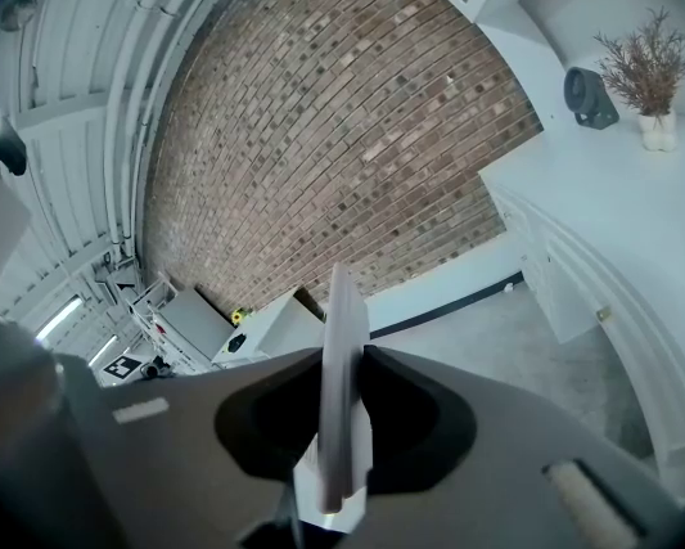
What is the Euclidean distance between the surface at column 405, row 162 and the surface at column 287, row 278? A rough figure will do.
Somewhere around 46 inches.
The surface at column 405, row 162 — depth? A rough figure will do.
32 inches, roughly.
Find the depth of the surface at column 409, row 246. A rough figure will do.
The camera is 42 inches from the surface at column 409, row 246.
